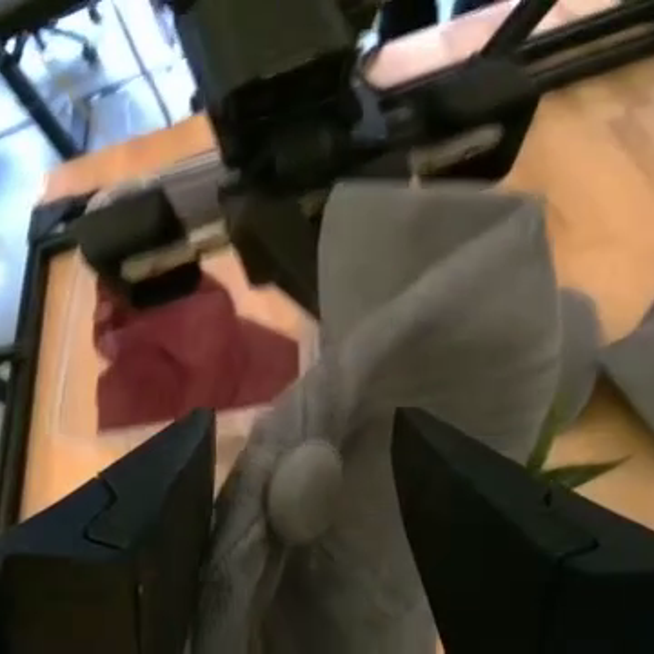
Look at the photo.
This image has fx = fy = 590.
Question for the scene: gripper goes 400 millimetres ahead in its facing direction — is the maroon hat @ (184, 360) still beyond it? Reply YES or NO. NO
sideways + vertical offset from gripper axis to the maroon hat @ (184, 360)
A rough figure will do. Move 60 millimetres to the left and 107 millimetres down.
